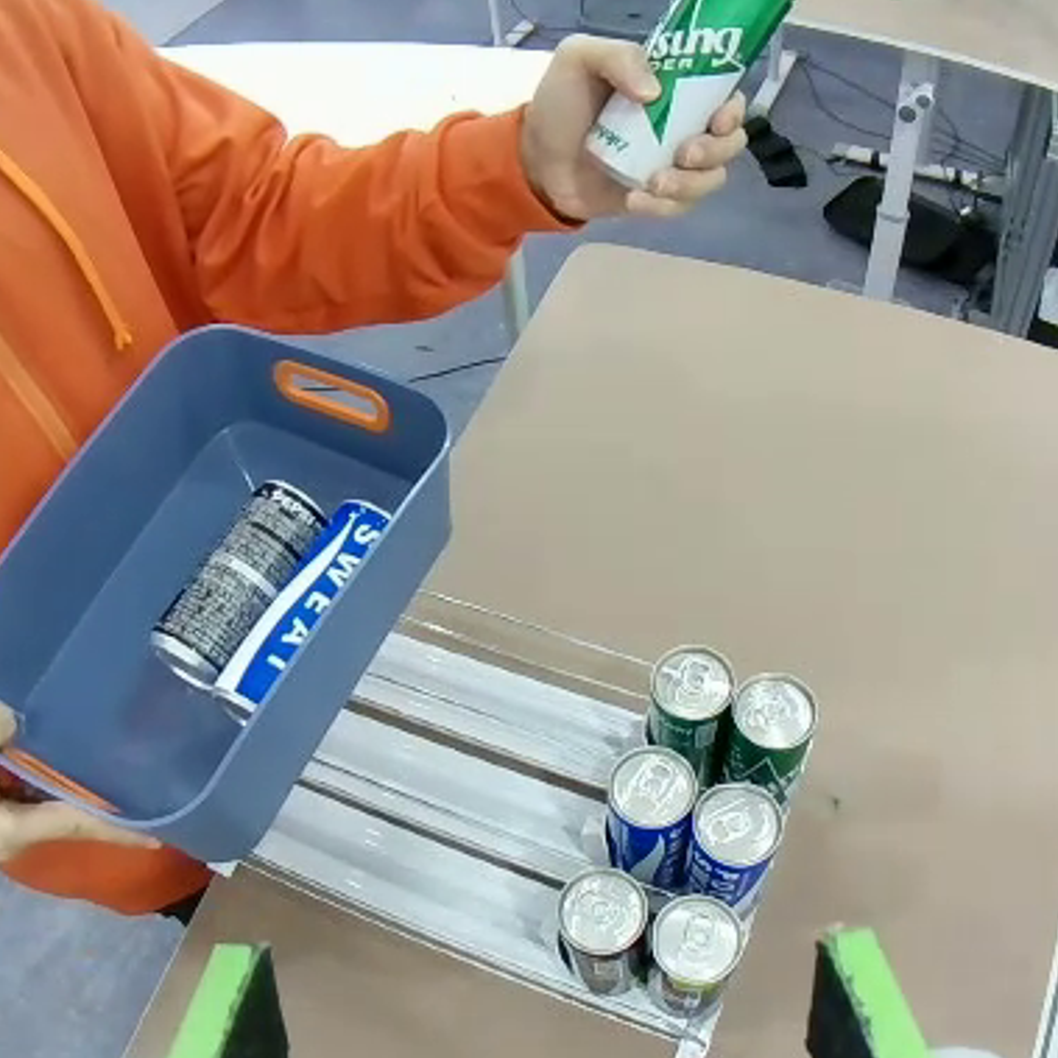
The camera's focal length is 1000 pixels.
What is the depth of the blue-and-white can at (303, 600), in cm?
54.7
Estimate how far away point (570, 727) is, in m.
0.746
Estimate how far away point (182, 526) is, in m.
0.597
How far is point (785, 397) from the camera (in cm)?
92.0
